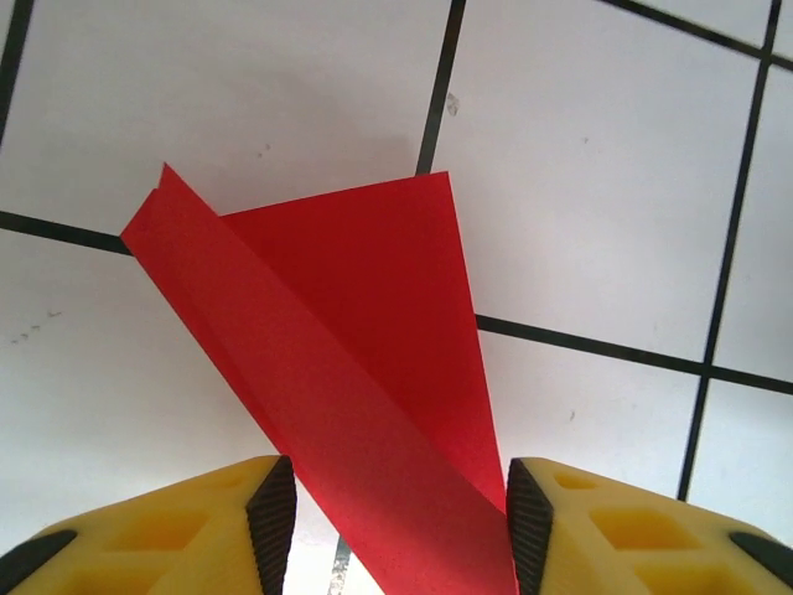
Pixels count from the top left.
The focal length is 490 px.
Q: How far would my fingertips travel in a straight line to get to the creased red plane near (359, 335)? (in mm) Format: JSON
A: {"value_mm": 41}
